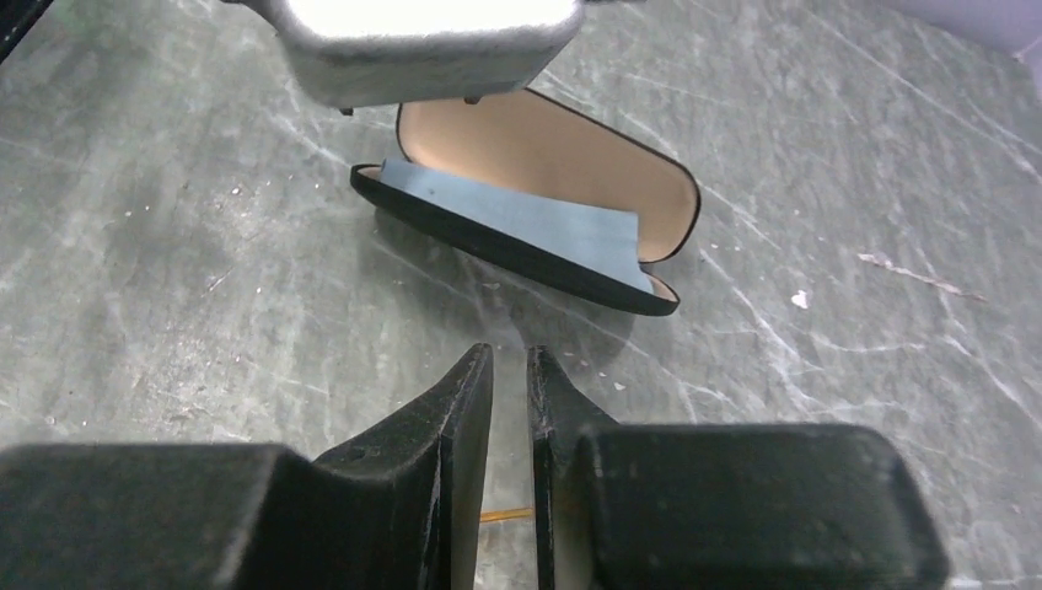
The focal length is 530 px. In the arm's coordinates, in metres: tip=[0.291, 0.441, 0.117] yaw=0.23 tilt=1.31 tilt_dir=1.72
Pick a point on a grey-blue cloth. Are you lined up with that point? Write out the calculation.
Grey-blue cloth: at (580, 232)
Spot straight below the gripper: (457, 425)
Gap right in the image ~ 0.054 m
Gap up in the image ~ 0.096 m
Image right, in the arm's axes = (cos(yaw), sin(yaw)) = (cos(0.23), sin(0.23)) = (0.974, 0.228)
Image up, in the arm's axes = (-sin(yaw), cos(yaw)) = (-0.228, 0.974)
Move = gap right * image right + gap up * image up = 0.054 * (0.974, 0.228) + 0.096 * (-0.228, 0.974) = (0.031, 0.106) m
Target = tip + move = (0.291, 0.441) + (0.031, 0.106) = (0.322, 0.547) m
Distance to move = sqrt(0.031**2 + 0.106**2) = 0.110 m
Lined up (within 0.02 m)? 0.110 >= 0.02, so no
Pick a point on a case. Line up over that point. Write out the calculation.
Case: at (526, 148)
Spot straight below the gripper: (457, 425)
Gap right in the image ~ 0.022 m
Gap up in the image ~ 0.135 m
Image right, in the arm's axes = (cos(yaw), sin(yaw)) = (cos(0.23), sin(0.23)) = (0.974, 0.228)
Image up, in the arm's axes = (-sin(yaw), cos(yaw)) = (-0.228, 0.974)
Move = gap right * image right + gap up * image up = 0.022 * (0.974, 0.228) + 0.135 * (-0.228, 0.974) = (-0.009, 0.137) m
Target = tip + move = (0.291, 0.441) + (-0.009, 0.137) = (0.282, 0.578) m
Distance to move = sqrt((-0.009)**2 + 0.137**2) = 0.137 m
Lined up before moving (within 0.02 m)? 0.137 >= 0.02, so no
